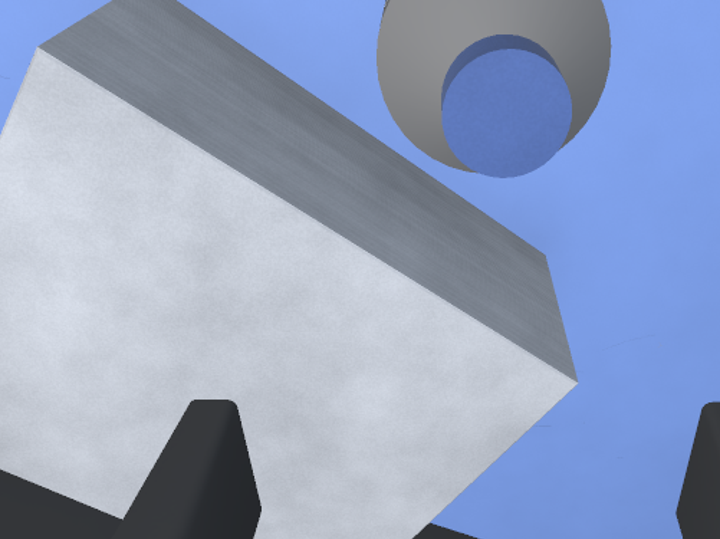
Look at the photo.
Do we move right or left to line up with point <650, 9>?
Right, no doubt.
Which is closer to the end-of-arm tool, the bottle or the box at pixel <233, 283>?
Go with the bottle.
Approach-axis distance from fingertips to point <650, 9>, please.
24.2 cm ahead.
